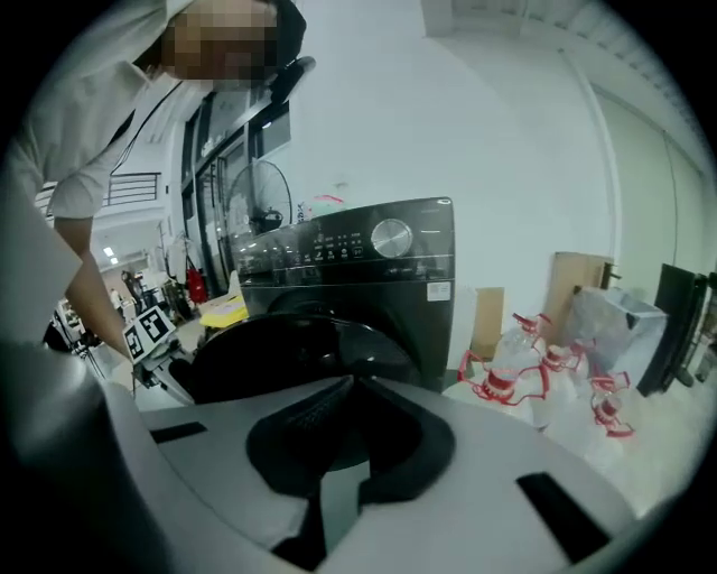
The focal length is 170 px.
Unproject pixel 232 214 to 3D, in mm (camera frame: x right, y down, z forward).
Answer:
(-1808, -1067, 1924)

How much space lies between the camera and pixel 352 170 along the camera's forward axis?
0.99 m

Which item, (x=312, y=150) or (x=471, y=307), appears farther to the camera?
(x=312, y=150)

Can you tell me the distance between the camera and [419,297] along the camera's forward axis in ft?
0.94

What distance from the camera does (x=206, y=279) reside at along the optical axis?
98.65 inches

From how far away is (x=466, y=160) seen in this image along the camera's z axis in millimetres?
745

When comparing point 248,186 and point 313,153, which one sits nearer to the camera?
point 313,153

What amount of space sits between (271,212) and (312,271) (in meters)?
1.05

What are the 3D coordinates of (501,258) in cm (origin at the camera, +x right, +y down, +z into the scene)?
(83.7, -19.7, 84.9)

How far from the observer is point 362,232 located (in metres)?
0.28

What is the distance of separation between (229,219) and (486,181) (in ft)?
9.60

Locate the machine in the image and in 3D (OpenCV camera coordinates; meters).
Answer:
(359, 252), at (-0.005, -0.067, 0.293)

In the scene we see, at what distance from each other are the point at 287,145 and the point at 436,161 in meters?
1.57

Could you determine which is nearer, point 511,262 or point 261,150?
point 511,262

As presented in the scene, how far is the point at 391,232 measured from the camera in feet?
0.86

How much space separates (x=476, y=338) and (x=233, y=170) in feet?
10.63

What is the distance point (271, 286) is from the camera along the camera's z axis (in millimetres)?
402

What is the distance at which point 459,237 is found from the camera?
90.4 cm
